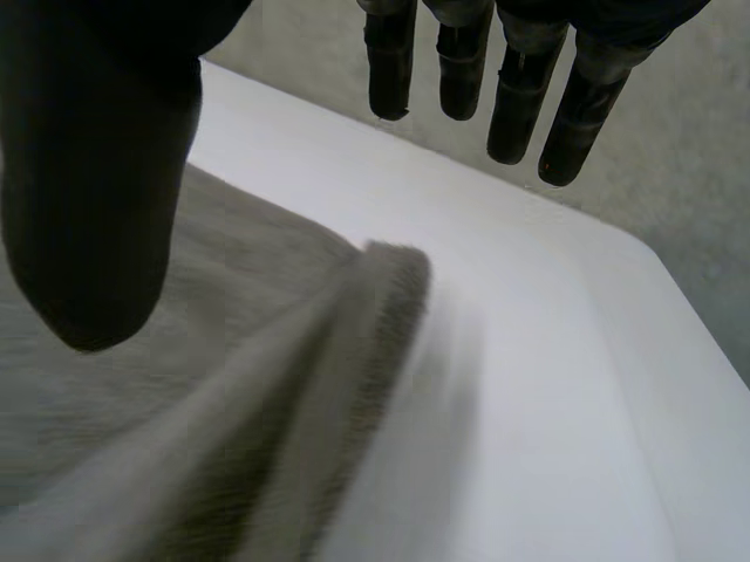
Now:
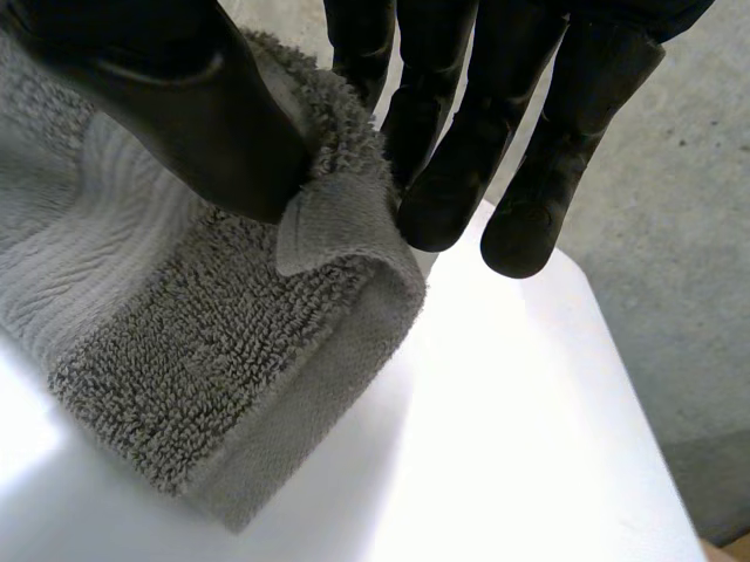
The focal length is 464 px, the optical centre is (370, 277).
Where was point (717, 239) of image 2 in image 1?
out of view
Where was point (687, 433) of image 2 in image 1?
out of view
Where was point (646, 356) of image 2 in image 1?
[739, 326]
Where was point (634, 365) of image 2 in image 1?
[727, 338]
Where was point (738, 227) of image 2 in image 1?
out of view
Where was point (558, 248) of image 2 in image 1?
[618, 228]
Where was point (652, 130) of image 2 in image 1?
[710, 77]
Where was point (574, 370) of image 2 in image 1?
[683, 395]
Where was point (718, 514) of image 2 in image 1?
out of view
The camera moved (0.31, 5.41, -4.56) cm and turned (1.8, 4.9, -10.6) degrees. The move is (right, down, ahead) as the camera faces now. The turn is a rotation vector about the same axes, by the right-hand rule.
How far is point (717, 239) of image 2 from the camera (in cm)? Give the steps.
In image 1: out of view, so can't triangulate
Estimated depth ≈ 64.6 cm
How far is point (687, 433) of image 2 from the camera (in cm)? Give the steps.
In image 1: out of view, so can't triangulate
Estimated depth ≈ 77.5 cm
